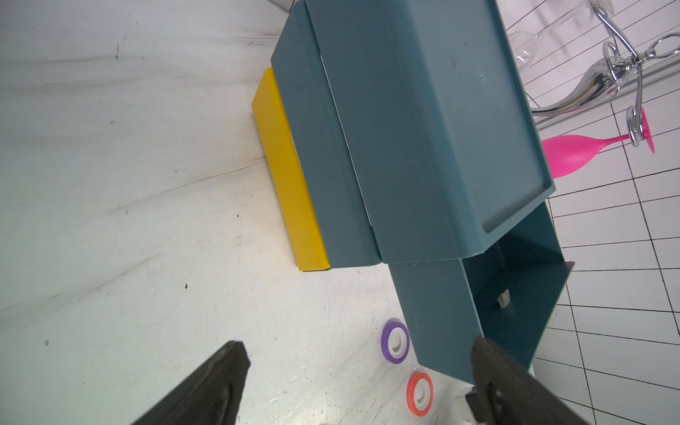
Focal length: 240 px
What left-right shift would put the TCP in line with the yellow drawer near (290,176)? [centimetres] Just the number. Positive means right. -5.9
Along the approach axis only, how far from the fingertips to the yellow drawer near (290,176)? [centimetres] Just the number. 17.1
